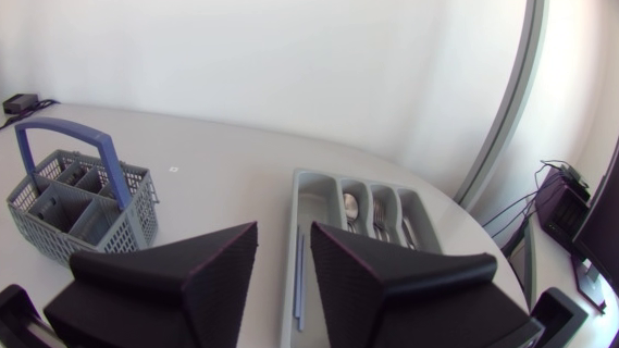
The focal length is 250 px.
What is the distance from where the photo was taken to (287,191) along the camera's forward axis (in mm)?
518

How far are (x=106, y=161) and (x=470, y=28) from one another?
0.93 metres

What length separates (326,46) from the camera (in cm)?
61.3

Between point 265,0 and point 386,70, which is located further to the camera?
point 386,70

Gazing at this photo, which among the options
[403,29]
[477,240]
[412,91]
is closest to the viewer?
[477,240]

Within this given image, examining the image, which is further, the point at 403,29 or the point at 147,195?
the point at 403,29

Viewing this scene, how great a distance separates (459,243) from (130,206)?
0.63m

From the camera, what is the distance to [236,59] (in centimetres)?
61.7

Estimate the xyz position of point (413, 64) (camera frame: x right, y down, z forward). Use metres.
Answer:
(0.319, -0.320, 0.643)

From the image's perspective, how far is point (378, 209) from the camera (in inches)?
19.90

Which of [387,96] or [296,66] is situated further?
[387,96]

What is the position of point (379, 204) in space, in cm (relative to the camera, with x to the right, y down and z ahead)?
(15.0, 6.7, 51.5)

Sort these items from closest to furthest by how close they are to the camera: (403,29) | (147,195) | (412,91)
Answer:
(147,195)
(403,29)
(412,91)

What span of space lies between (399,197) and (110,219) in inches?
21.11

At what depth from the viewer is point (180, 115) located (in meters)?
0.70

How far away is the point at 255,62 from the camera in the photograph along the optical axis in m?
0.63

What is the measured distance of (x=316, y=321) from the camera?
297 millimetres

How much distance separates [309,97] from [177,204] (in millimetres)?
469

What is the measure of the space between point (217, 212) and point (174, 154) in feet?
0.72

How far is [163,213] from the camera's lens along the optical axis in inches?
14.91

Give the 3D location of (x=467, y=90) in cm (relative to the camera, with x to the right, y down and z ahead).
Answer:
(54.6, -27.2, 68.6)

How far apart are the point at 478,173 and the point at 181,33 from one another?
0.94 m

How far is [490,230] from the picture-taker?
873mm
